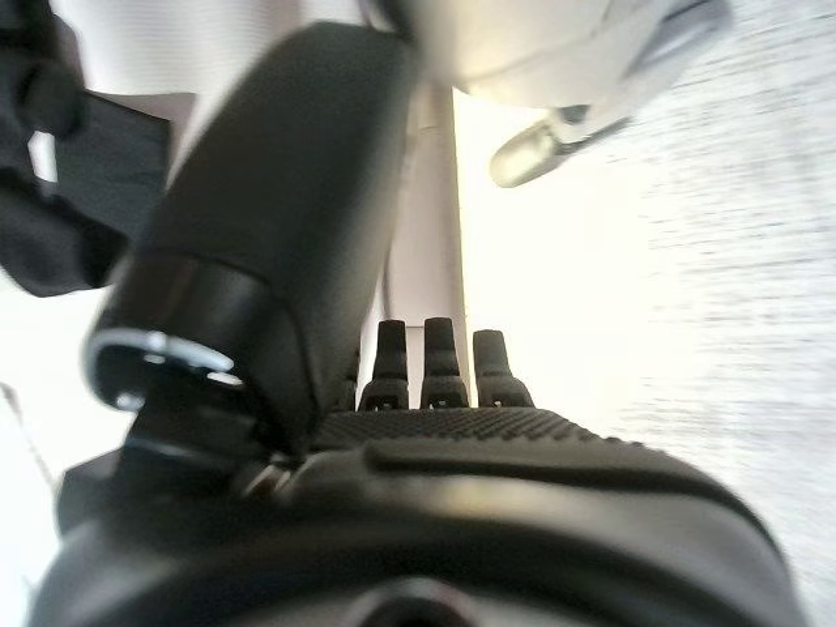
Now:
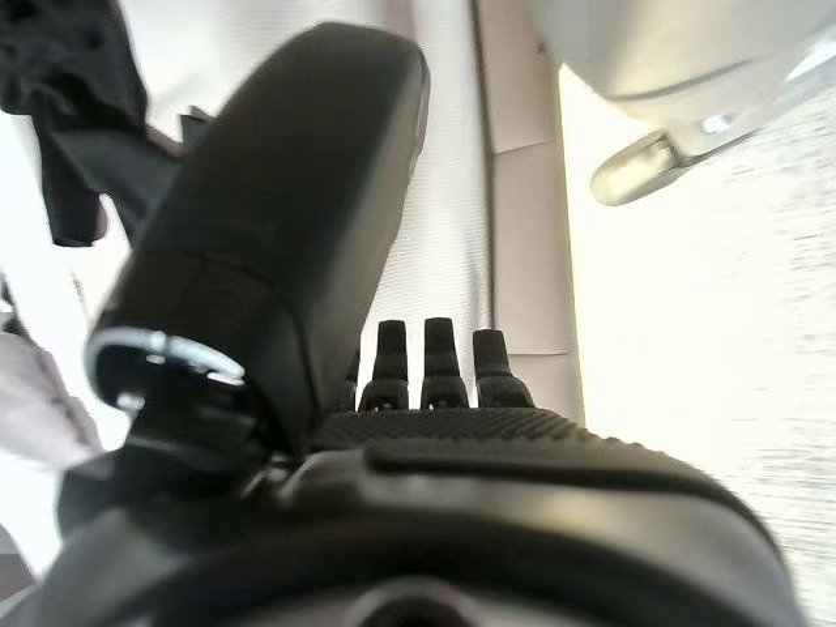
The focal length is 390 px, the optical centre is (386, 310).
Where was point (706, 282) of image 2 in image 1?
[582, 259]
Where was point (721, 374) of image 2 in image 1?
[592, 338]
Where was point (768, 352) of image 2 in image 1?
[629, 319]
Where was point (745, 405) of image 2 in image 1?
[610, 365]
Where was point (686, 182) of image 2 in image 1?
[568, 168]
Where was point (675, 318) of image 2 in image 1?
[557, 290]
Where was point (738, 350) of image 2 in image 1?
[606, 318]
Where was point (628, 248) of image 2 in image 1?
[521, 227]
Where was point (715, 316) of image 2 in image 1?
[588, 289]
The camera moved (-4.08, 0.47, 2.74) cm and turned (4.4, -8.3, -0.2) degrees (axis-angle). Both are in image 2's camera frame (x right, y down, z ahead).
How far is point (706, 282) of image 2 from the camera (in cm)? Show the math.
In image 1: (582, 259)
Lens distortion: small
With the camera's turn undone = (582, 259) rotated by (-4.4, 8.3, 0.2) degrees = (657, 287)
Parallax in x = 657 - 706 = -49 px
Pixels from centre = 657 - 386 = 271 px
Depth = (focal length * move right - pixels from centre * move ahead) / parallax = (390 * (-4.08) - 271 * 2.74) / (-49) = (-1591.2 - 742.54) / (-49) = -2333.74 / (-49) = 47.6 cm
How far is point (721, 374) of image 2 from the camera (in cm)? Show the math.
In image 1: (592, 338)
Lens distortion: small
With the camera's turn undone = (592, 338) rotated by (-4.4, 8.3, 0.2) degrees = (673, 373)
Parallax in x = 673 - 721 = -48 px
Pixels from centre = 673 - 386 = 287 px
Depth = (focal length * move right - pixels from centre * move ahead) / parallax = (390 * (-4.08) - 287 * 2.74) / (-48) = (-1591.2 - 786.38) / (-48) = -2377.58 / (-48) = 49.5 cm
